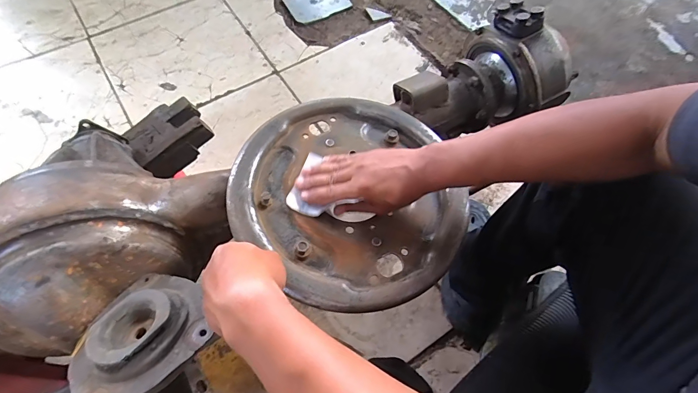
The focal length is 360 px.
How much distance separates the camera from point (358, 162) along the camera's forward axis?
428mm

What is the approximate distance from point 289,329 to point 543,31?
0.566 metres

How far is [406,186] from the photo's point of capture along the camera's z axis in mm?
404

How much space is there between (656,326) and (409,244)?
0.262 m

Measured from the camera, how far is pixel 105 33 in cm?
102.0

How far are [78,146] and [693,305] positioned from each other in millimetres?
808

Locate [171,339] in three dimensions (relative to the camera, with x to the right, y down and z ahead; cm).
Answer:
(-17.0, 13.7, 34.4)

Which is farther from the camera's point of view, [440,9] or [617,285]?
[440,9]

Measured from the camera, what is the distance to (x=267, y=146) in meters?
0.477

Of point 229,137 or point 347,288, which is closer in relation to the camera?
point 347,288

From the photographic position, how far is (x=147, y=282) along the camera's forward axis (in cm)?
41.6

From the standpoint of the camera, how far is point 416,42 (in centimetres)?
105.1

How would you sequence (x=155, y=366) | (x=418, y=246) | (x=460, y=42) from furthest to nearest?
1. (x=460, y=42)
2. (x=418, y=246)
3. (x=155, y=366)

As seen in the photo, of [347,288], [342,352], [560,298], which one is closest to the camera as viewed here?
[342,352]

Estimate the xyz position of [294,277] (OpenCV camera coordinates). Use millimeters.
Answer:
(-60, 88, 392)

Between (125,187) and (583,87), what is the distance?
1096 mm

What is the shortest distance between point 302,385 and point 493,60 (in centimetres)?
56.6

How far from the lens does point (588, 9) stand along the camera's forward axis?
3.671ft

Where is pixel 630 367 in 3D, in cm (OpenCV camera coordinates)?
(28.3, 17.2, 36.1)

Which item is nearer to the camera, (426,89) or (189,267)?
(189,267)

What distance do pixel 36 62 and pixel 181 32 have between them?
39.3 centimetres

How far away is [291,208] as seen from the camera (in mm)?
444

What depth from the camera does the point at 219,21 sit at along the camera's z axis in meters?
1.057
